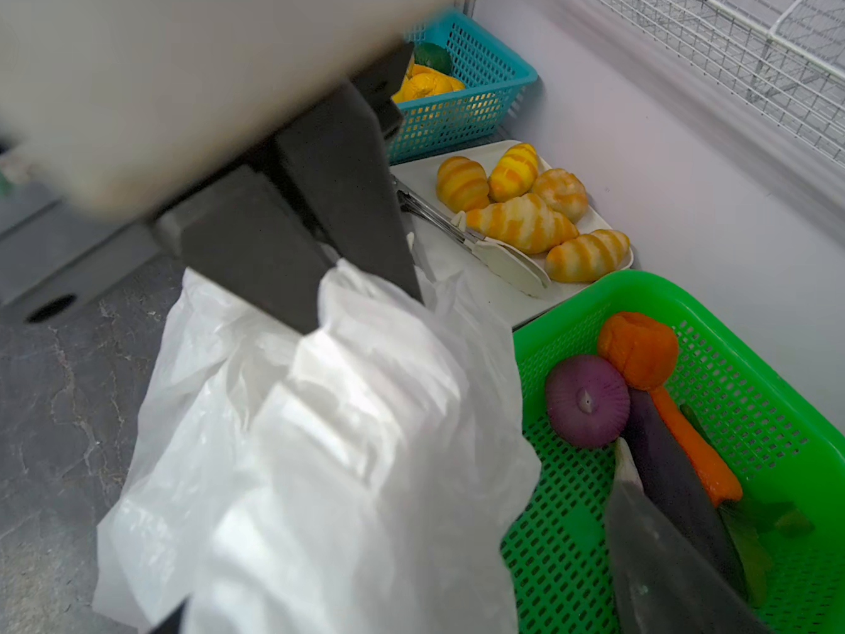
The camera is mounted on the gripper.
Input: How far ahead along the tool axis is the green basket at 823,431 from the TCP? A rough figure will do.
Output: Approximately 7 in
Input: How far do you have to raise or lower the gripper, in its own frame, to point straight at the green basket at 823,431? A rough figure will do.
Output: Down: 7 in
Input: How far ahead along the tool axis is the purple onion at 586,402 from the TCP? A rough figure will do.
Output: Approximately 8 in
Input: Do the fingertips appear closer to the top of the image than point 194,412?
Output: No
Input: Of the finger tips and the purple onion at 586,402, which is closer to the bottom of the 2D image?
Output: The finger tips
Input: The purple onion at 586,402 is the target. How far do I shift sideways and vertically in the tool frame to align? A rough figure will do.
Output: Right: 4 in, then down: 7 in
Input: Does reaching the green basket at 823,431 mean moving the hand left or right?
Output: Right
